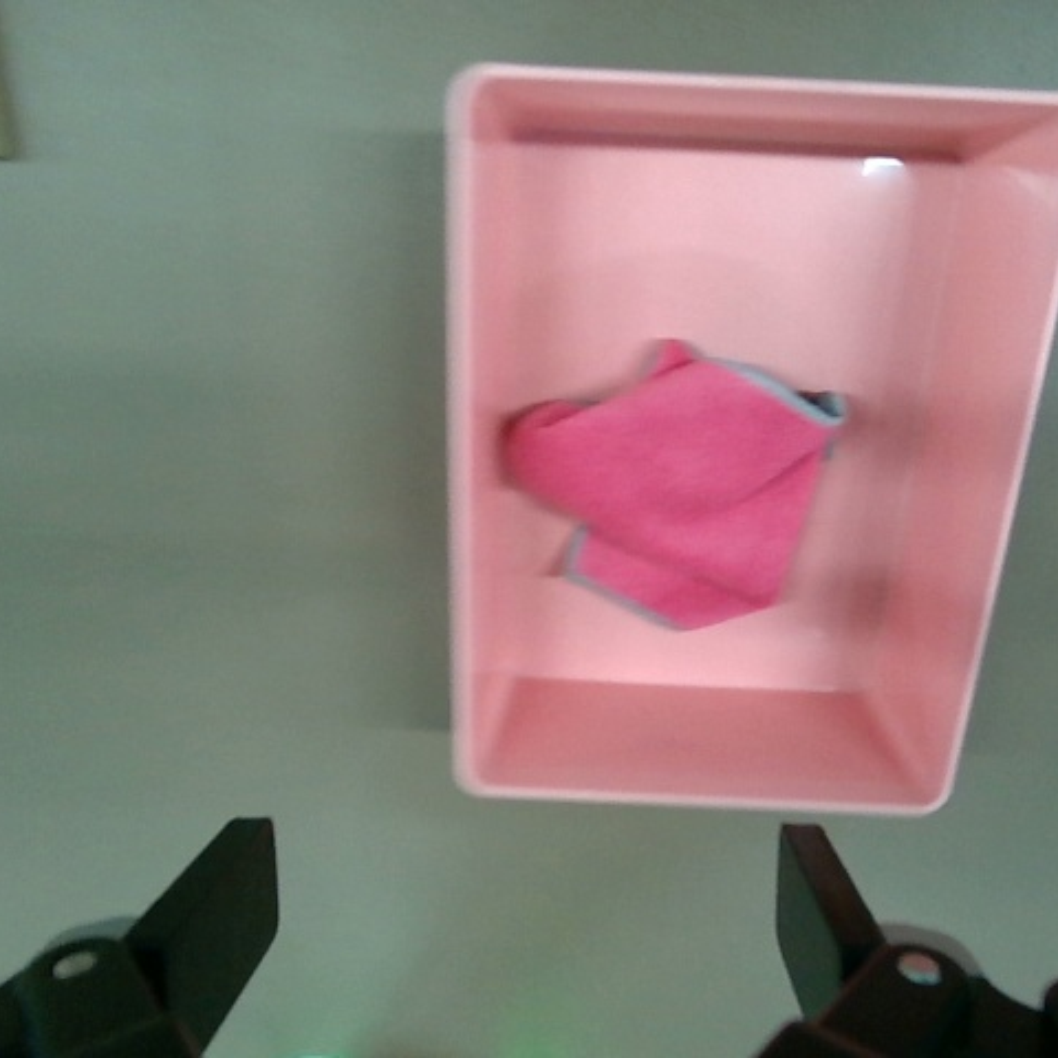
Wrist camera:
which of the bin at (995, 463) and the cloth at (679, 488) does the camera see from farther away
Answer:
the cloth
